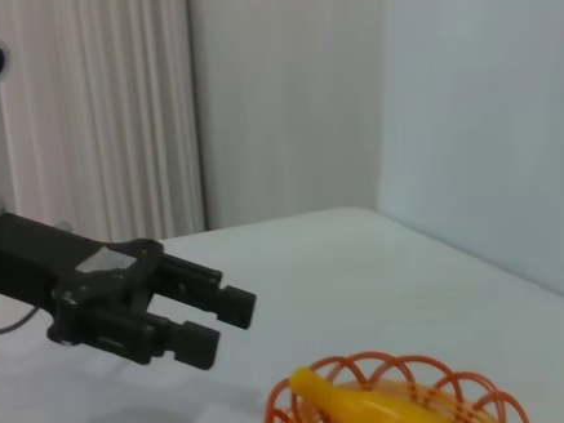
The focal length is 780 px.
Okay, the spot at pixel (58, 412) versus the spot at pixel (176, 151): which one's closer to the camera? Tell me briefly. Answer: That's the spot at pixel (58, 412).
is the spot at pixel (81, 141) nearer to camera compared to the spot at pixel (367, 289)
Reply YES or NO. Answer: NO
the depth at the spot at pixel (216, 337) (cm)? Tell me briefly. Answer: That's 34.4 cm.
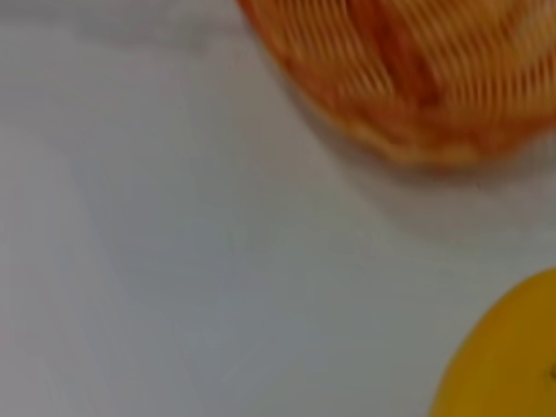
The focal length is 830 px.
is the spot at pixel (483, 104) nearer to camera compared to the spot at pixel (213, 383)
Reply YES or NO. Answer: NO
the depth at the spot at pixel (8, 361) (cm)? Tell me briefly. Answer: That's 26.1 cm.
